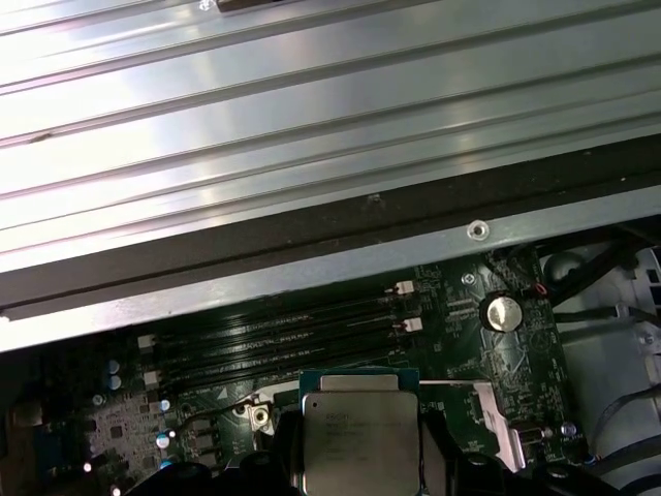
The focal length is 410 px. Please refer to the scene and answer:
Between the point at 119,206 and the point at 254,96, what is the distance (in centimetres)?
12.0

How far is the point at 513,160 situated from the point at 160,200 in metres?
0.241

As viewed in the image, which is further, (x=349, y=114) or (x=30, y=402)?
(x=349, y=114)

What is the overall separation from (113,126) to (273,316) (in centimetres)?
17.9

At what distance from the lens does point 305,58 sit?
0.283 meters

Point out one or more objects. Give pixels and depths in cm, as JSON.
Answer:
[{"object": "cpu", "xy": [356, 435], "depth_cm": 14.8}]

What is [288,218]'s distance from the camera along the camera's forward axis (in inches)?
3.74

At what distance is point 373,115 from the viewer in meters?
0.278

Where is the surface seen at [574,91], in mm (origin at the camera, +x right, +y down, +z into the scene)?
(167, -110, 275)

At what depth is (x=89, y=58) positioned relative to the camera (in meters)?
0.290

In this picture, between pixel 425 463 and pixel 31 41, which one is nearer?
pixel 425 463

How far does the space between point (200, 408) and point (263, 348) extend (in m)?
0.051

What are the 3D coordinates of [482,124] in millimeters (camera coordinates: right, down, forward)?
(104, -88, 276)

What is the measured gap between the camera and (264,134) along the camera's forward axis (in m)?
0.280

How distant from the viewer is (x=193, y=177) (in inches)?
11.01

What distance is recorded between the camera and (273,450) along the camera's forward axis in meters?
0.125

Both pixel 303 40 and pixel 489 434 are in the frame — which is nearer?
pixel 489 434

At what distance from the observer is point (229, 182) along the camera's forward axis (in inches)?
10.96
